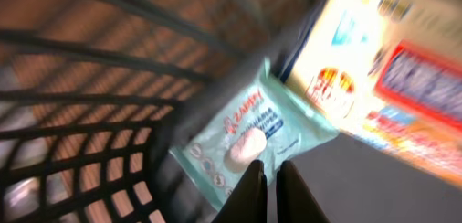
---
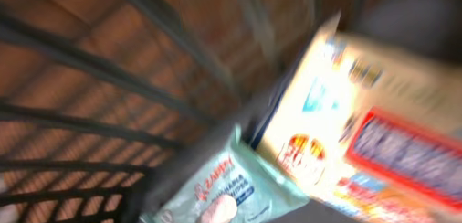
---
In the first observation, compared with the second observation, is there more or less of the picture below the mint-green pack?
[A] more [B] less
[A] more
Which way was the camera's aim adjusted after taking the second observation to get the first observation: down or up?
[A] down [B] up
[A] down
